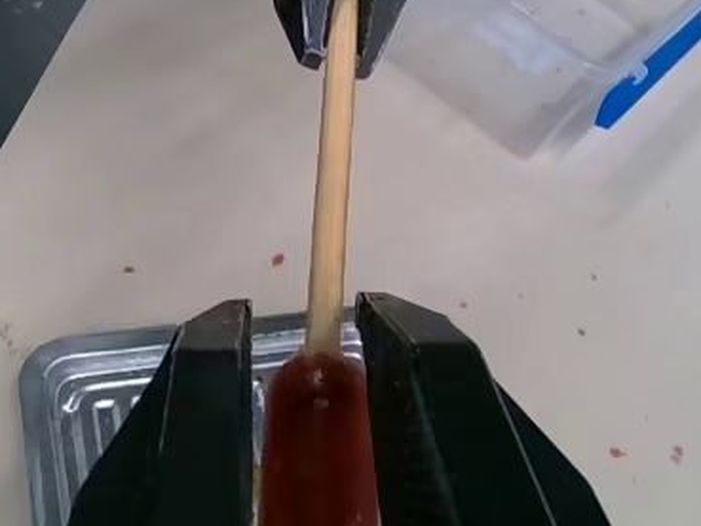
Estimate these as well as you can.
pixel column 479, row 50 distance from lens: 15.0 inches
pixel column 356, row 517 z-depth: 4.0 inches
distance to pixel column 506, row 48 minus distance to pixel column 513, row 483: 12.0 inches
spatial distance pixel column 487, row 430 to pixel column 337, row 365: 1.6 inches
pixel column 487, row 430 z distance from camera: 2.7 inches
